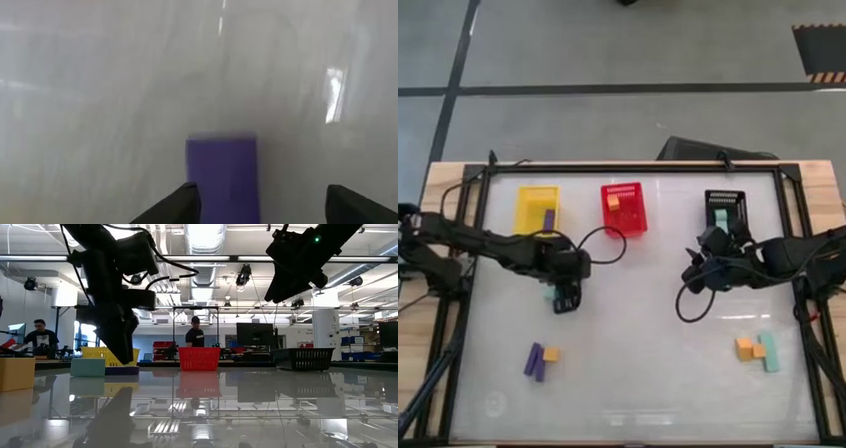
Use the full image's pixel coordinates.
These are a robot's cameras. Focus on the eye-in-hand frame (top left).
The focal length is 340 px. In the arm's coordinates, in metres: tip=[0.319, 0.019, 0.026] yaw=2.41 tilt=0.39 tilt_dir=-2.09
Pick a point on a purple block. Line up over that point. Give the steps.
Purple block: at (225, 221)
Where the gripper would land: (264, 194)
Error right in the image ≈ -0.013 m
Error up in the image ≈ -0.008 m
Image right, in the arm's axes = (cos(yaw), sin(yaw)) = (cos(2.41), sin(2.41)) = (-0.744, 0.668)
Image up, in the arm's axes = (-sin(yaw), cos(yaw)) = (-0.668, -0.744)
Move = error right × image right + error up × image up = -0.013 × (-0.744, 0.668) + (-0.008) × (-0.668, -0.744) = (0.015, -0.003) m
Target = tip + move = (0.319, 0.019) + (0.015, -0.003) = (0.334, 0.016) m
Distance to move = √(0.015² + (-0.003)²) = 0.015 m
Lined up already (within 0.02 m)? 0.015 < 0.02, so yes
